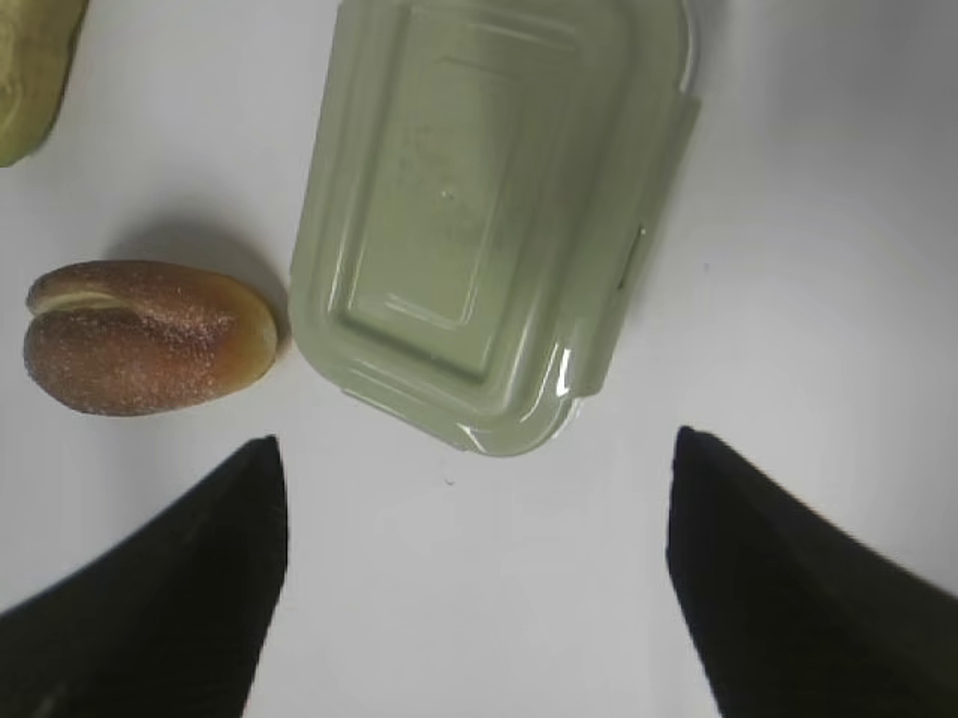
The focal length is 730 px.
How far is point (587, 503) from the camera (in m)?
0.267
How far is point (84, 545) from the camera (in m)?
0.398
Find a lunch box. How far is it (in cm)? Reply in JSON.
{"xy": [487, 210], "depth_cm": 19.8}
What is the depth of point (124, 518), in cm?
37.9
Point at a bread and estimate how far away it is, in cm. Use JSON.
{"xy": [142, 337], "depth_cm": 27.2}
